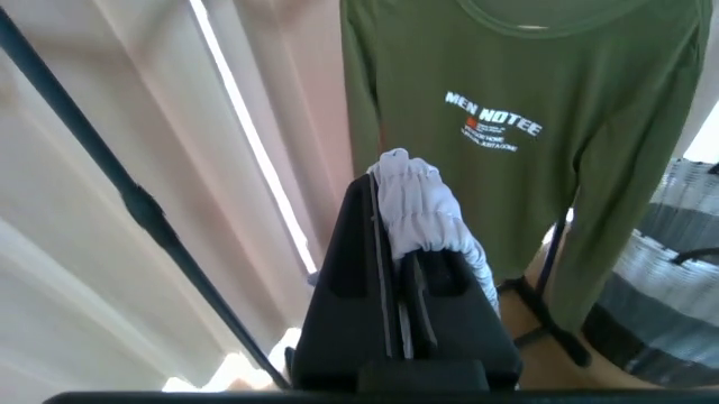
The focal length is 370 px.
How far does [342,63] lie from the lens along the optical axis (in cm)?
60.4

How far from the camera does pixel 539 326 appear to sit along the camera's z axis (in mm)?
1082

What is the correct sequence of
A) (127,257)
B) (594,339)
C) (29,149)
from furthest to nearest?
(594,339), (127,257), (29,149)

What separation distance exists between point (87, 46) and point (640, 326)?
1.139 meters

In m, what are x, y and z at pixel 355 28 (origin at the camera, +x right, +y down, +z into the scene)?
(0.003, -0.260, 0.555)

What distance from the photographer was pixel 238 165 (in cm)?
64.9

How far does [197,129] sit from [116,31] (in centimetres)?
16.9

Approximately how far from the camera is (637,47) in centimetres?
38.2

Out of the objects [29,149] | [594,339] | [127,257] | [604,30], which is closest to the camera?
[604,30]

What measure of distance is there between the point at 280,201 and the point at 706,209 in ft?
3.179

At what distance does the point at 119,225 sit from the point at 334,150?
40.5 centimetres

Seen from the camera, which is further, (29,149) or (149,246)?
(149,246)

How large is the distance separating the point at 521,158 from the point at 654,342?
626mm

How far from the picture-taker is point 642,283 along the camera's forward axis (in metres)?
0.747

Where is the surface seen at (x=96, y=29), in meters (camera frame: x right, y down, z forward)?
(-0.316, -0.209, 0.449)

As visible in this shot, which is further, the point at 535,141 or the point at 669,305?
the point at 669,305

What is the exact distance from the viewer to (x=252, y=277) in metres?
0.897

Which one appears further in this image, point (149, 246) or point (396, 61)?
point (149, 246)

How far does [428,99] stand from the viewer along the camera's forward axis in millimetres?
557

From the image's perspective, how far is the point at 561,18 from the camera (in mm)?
404

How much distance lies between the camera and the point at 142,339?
0.819m

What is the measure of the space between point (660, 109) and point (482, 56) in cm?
20.8

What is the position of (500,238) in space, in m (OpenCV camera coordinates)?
(0.273, 0.071, 0.682)
